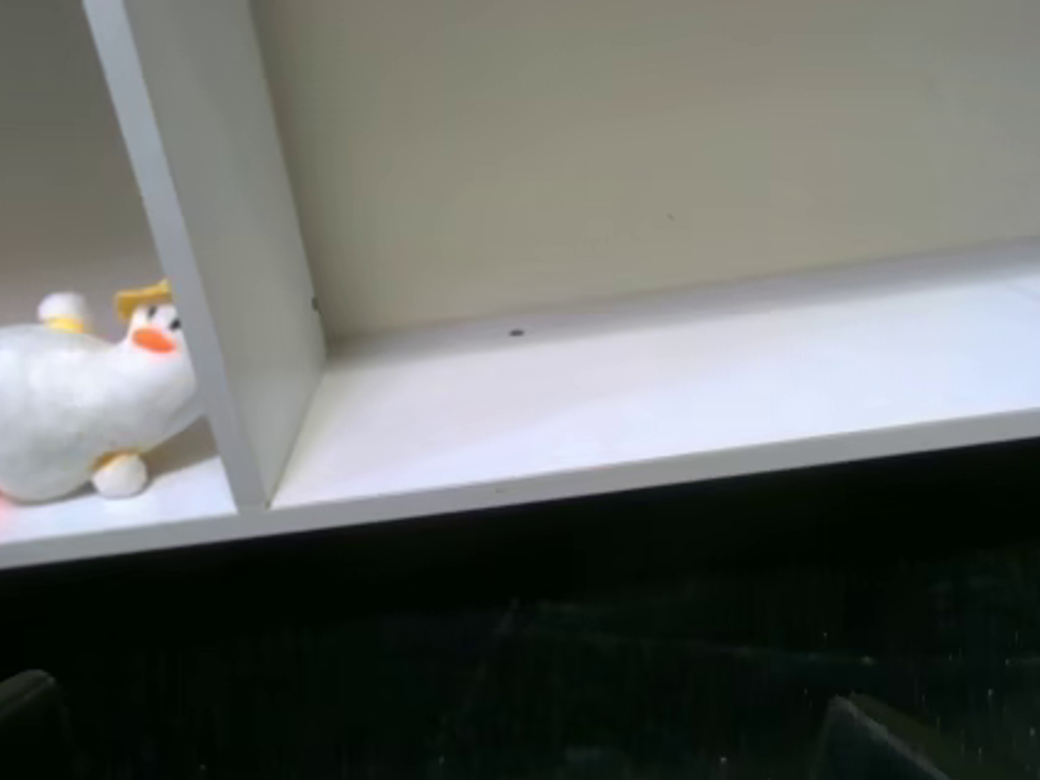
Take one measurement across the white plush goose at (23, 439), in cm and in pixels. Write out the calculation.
True size ≈ 7.5 cm
Endpoints: (9, 327), (32, 502)
Apparent size = √((32 - 9)² + (502 - 327)²) = 177 px
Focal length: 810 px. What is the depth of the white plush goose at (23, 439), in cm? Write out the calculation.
Depth = focal length · true size / apparent size = 810 · 7.5 / 177 = 34.3 cm
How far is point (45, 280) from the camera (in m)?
0.437
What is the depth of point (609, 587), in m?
0.392
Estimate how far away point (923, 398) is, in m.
0.326
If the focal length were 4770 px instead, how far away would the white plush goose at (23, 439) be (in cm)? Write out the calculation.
Depth = focal length · true size / apparent size = 4770 · 7.5 / 177 = 202.1 cm
